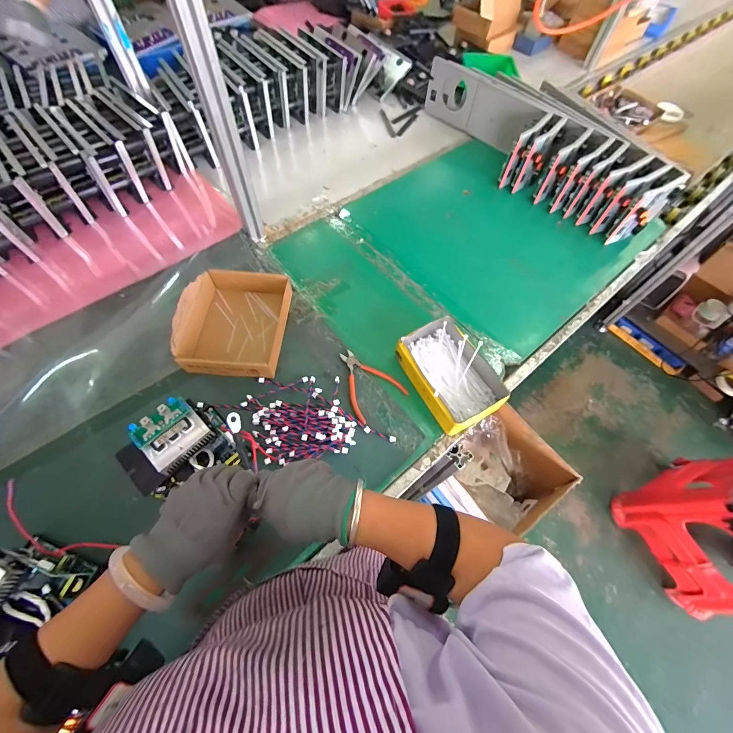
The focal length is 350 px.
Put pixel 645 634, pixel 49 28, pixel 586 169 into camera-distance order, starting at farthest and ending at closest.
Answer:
pixel 645 634 > pixel 49 28 > pixel 586 169

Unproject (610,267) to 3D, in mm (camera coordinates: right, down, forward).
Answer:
(597, -242, 853)

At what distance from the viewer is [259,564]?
526 mm

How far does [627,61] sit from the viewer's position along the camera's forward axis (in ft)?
4.695

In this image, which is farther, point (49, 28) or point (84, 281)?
point (49, 28)

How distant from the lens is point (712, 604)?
1.079 meters

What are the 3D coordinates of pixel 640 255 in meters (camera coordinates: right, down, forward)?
(0.690, -0.280, 0.877)

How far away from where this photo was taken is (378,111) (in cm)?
113.5

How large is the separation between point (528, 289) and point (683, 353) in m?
1.238

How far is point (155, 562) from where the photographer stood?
1.008ft

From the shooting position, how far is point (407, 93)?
1181mm

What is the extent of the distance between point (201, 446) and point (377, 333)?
15.47 inches

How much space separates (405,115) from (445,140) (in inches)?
7.12

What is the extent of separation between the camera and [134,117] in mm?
817

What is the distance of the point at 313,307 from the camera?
2.464 ft

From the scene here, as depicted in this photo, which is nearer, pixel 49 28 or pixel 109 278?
pixel 109 278

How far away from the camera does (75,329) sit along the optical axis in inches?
28.43

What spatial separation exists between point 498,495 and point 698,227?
1.193m

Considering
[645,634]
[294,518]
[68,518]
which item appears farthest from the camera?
[645,634]

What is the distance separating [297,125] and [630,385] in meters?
1.670

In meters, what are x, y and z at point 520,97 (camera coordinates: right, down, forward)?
(0.423, -0.737, 0.955)

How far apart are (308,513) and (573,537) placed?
4.421 ft

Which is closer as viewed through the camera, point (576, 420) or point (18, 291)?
point (18, 291)
